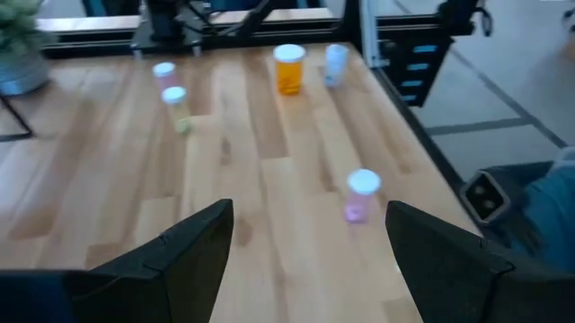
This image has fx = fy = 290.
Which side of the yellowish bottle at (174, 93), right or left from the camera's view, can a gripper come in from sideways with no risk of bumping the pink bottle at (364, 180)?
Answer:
left
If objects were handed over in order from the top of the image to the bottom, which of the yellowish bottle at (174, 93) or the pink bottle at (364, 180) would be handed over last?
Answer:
the pink bottle
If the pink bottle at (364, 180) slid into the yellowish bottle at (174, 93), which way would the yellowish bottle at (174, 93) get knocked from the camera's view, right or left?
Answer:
left
